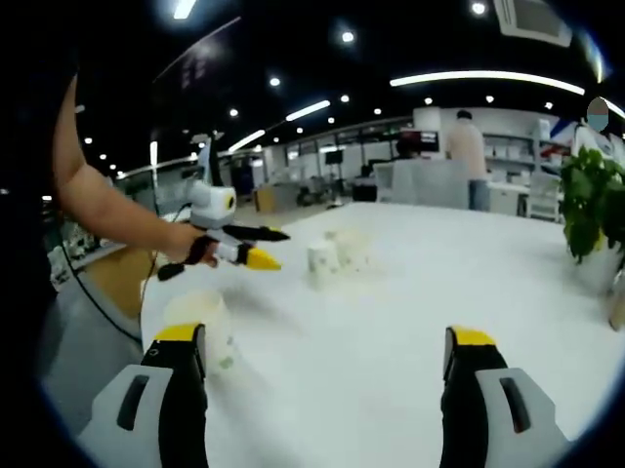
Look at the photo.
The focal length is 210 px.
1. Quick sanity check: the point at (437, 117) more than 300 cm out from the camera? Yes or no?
yes
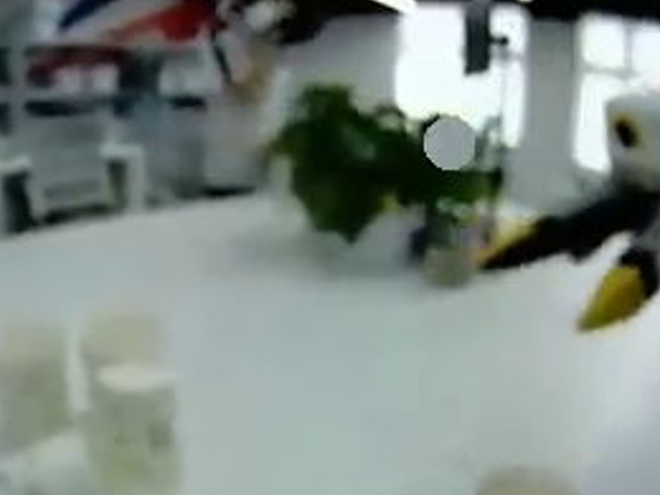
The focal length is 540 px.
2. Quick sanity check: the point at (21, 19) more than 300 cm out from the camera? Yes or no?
yes
